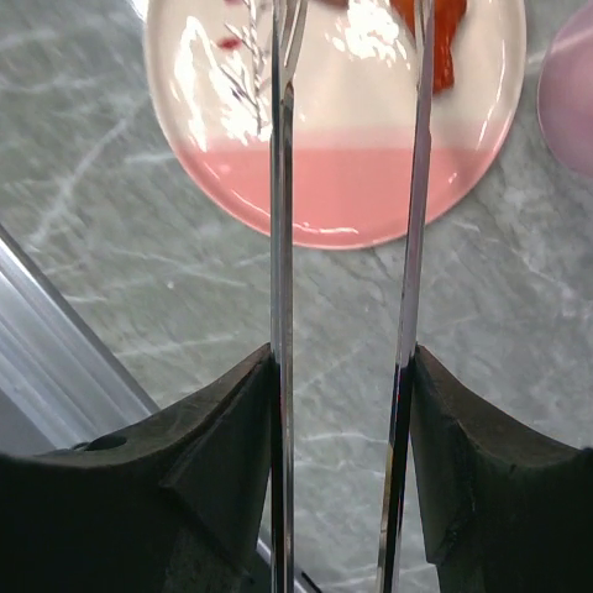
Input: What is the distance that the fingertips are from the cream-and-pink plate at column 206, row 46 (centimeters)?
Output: 21.7
